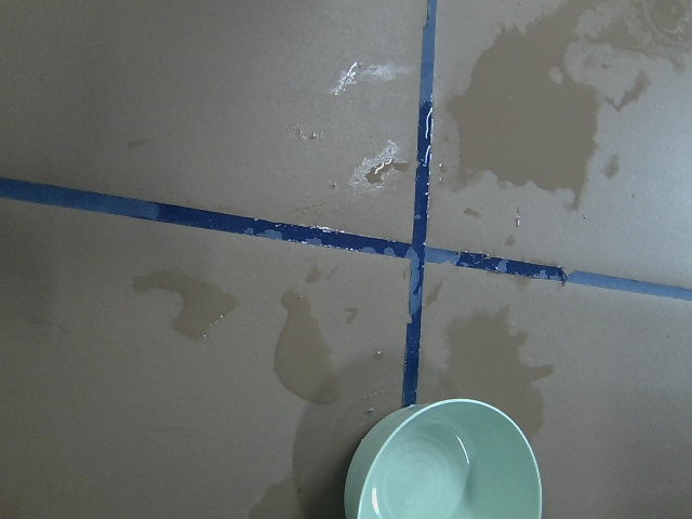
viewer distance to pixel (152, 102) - 271 millimeters
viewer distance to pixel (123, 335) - 255 millimeters
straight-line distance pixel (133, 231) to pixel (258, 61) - 123 millimeters
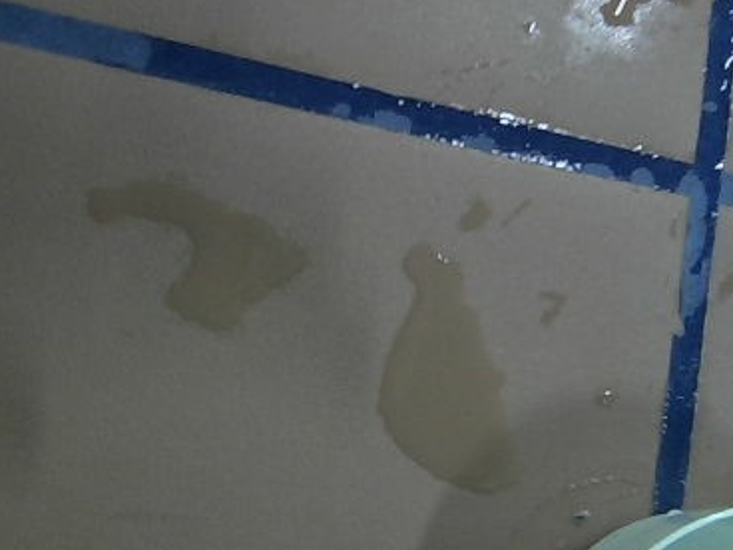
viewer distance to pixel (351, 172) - 243 millimeters
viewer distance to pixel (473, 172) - 250 millimeters
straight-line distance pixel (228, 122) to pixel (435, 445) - 99 millimeters
